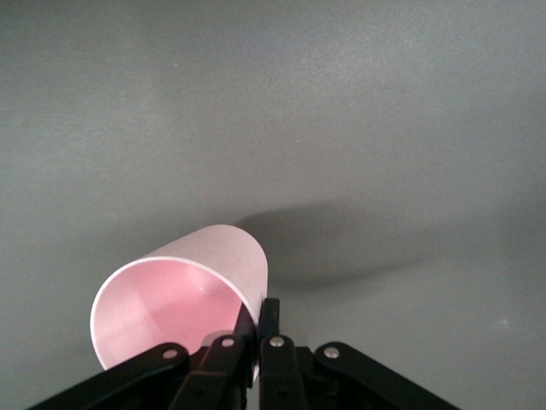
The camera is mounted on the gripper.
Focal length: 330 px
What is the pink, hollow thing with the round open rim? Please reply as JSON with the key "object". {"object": "cup"}
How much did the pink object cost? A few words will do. Can't tell from the photo.
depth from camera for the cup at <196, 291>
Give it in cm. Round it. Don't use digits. Twenty-one centimetres.
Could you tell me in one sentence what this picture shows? A pink cup lies on its side on a plain grey surface, with the black fingers of a gripper at its rim.
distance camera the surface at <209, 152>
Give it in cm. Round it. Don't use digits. Twenty-three centimetres.
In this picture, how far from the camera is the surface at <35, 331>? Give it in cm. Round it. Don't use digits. Twenty-six centimetres.
